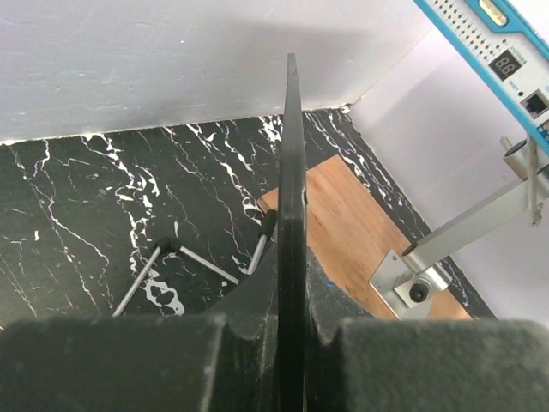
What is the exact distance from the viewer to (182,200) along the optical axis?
1.314 feet

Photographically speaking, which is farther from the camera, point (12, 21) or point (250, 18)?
point (250, 18)

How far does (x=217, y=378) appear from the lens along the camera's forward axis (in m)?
0.037

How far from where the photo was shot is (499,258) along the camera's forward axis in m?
0.690

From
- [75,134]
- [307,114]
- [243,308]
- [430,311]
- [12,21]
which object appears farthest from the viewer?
[307,114]

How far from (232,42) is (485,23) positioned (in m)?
0.238

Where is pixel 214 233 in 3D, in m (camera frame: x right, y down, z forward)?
(-0.064, 0.030, 0.400)

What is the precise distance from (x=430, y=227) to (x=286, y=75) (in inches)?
17.58

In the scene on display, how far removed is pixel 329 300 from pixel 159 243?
11.59 inches

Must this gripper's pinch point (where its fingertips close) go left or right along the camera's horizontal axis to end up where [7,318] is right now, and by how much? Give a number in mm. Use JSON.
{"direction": "left", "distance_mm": 188}

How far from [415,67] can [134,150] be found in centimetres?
57.5

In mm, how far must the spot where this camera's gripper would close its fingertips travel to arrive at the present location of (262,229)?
295

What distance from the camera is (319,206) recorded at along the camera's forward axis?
20.33 inches

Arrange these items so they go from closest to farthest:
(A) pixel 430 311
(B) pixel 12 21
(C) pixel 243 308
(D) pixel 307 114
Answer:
(C) pixel 243 308, (B) pixel 12 21, (A) pixel 430 311, (D) pixel 307 114

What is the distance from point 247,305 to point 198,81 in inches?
14.73

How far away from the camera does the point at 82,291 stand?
0.295m

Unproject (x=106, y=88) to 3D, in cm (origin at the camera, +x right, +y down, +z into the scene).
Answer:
(-14.9, -10.4, 33.9)

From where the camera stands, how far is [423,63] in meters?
0.707

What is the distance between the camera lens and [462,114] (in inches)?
26.56

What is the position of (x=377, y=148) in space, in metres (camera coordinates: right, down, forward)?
(0.226, -0.125, 0.806)

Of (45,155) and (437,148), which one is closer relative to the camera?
(45,155)

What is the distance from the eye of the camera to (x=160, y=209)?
1.242ft

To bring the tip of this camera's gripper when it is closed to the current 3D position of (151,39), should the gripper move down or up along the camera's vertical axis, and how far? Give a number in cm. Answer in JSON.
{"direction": "up", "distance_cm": 16.0}

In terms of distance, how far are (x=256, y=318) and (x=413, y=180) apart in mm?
749

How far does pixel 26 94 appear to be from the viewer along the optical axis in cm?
29.6

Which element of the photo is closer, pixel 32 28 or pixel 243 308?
pixel 243 308

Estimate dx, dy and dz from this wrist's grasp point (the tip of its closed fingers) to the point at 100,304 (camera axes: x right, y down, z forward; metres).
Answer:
(-0.143, 0.058, 0.148)
